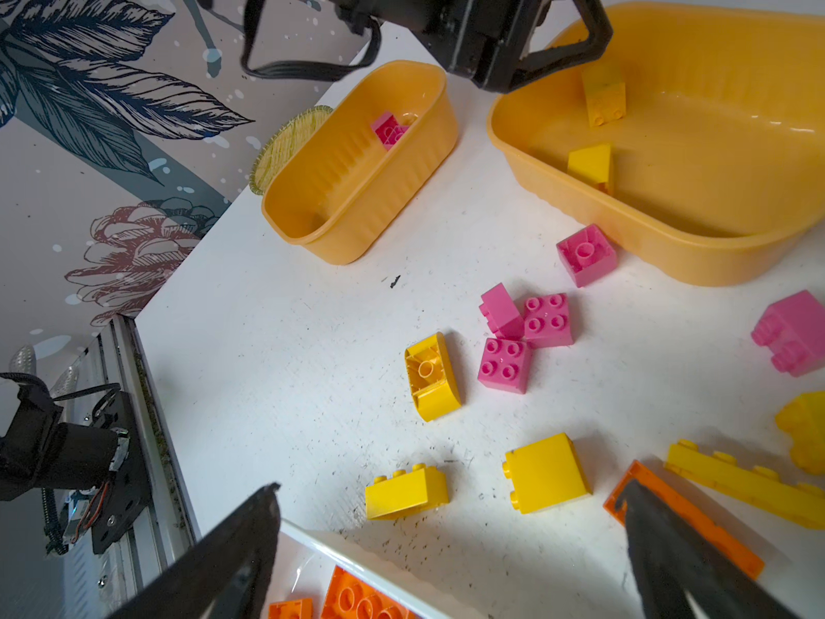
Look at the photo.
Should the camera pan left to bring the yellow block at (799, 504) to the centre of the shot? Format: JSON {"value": "no"}
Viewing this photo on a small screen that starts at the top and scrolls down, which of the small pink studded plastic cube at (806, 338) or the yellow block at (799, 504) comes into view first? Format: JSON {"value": "the small pink studded plastic cube"}
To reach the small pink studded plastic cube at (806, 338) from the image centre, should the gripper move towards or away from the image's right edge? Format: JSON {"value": "towards"}
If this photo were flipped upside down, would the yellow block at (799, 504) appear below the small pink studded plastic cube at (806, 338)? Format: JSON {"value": "no"}
